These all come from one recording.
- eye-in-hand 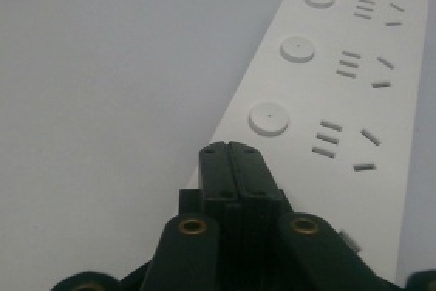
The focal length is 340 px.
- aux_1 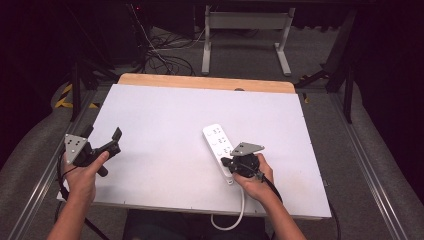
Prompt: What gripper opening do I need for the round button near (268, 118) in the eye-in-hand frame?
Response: 15 millimeters

